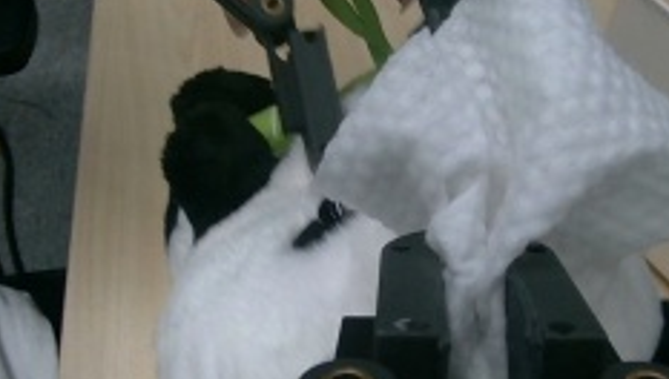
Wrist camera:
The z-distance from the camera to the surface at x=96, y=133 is 42.7 centimetres.
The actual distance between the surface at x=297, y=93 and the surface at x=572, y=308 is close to 9.4 centimetres.
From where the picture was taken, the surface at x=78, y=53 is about 151.4 centimetres away.
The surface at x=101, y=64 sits 47.1 centimetres from the camera.
